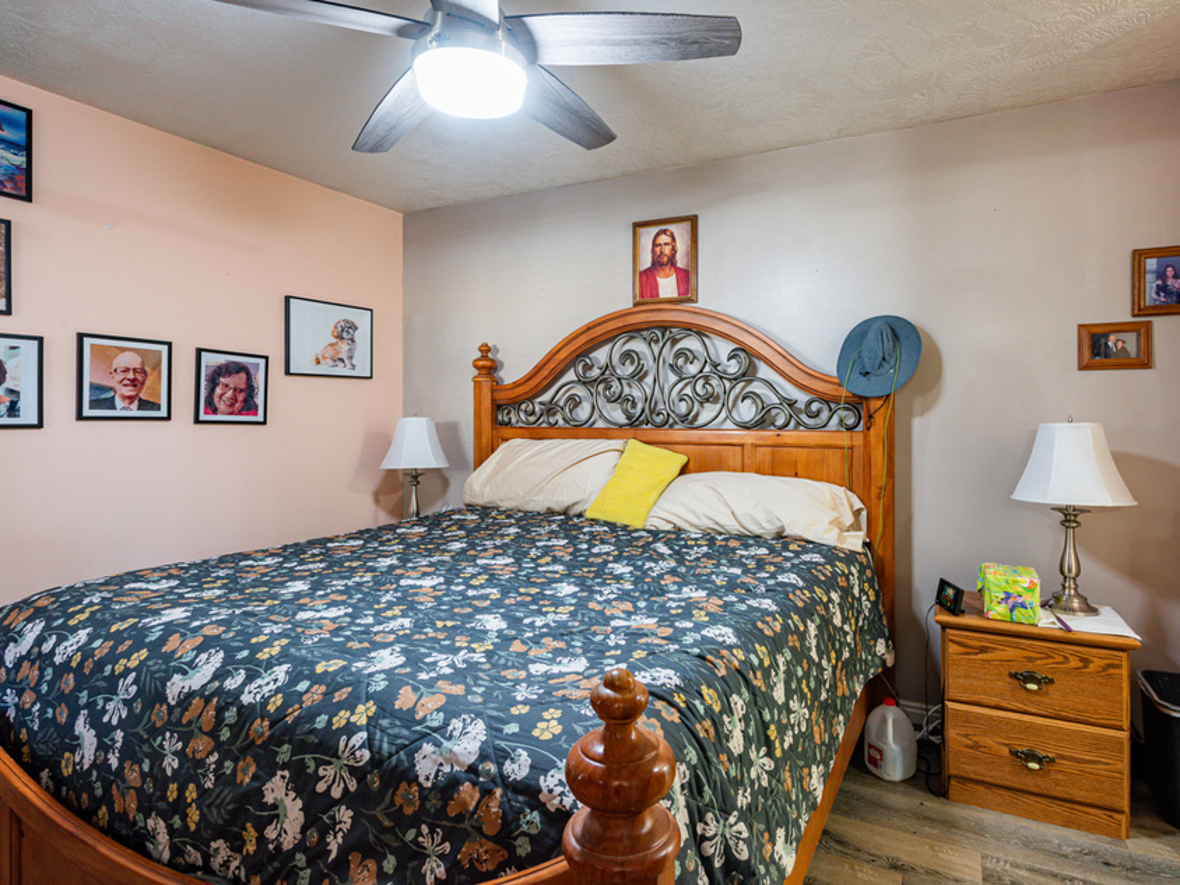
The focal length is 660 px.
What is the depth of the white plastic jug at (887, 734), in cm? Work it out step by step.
Edge pixels: (889, 697), (891, 781)
True size ≈ 30.5 cm
Size in pixels = √((891 - 889)² + (781 - 697)²) = 84 px
Depth = focal length · true size / size in pixels = 660 · 30.5 / 84 = 239.6 cm
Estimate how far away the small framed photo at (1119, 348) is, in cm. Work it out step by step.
Edge pixels: (1077, 346), (1152, 344)
True size ≈ 27.9 cm
Size in pixels = √((1152 - 1077)² + (346 - 344)²) = 75 px
Depth = focal length · true size / size in pixels = 660 · 27.9 / 75 = 245.5 cm
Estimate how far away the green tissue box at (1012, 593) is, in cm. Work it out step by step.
Edge pixels: (1008, 565), (1008, 621)
True size ≈ 18.8 cm
Size in pixels = 621 - 565 = 56 px
Depth = focal length · true size / size in pixels = 660 · 18.8 / 56 = 221.6 cm
